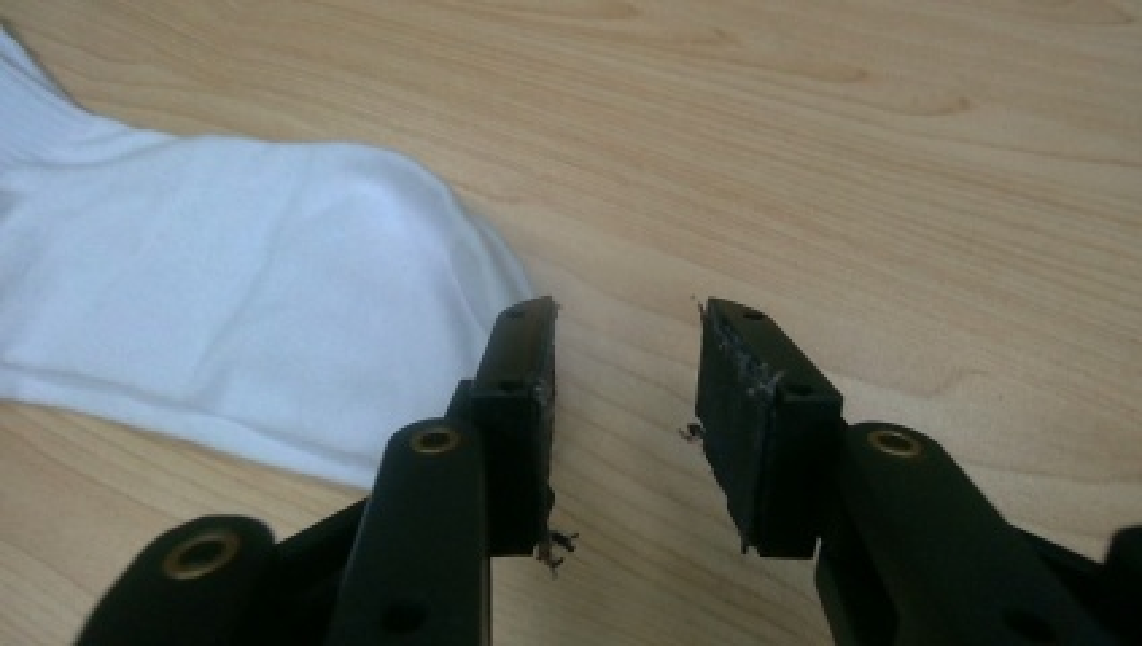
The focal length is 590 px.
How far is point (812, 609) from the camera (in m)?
0.131
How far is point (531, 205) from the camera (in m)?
0.181
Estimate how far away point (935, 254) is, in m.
0.170
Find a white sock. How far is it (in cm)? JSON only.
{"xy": [254, 286], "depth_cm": 16.9}
